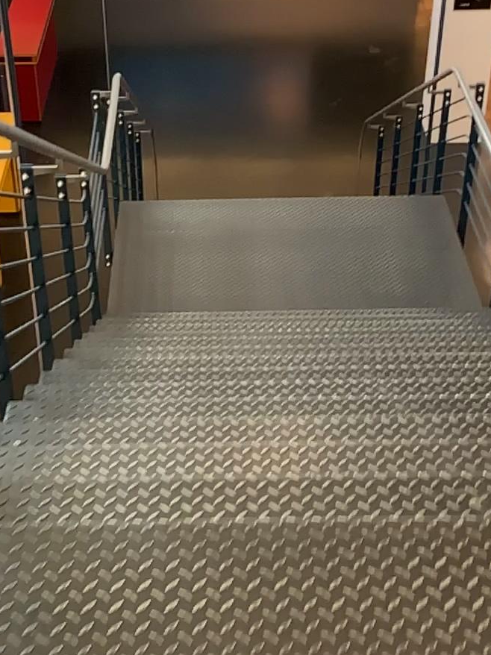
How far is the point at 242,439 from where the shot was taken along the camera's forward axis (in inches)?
114

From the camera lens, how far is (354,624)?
191 centimetres

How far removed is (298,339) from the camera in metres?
4.82

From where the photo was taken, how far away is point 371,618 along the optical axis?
192 cm

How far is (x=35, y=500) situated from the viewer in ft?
7.22

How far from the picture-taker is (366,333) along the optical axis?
4967mm

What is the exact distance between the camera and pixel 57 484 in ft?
7.74

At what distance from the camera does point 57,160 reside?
376 centimetres

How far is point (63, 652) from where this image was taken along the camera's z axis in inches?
73.2
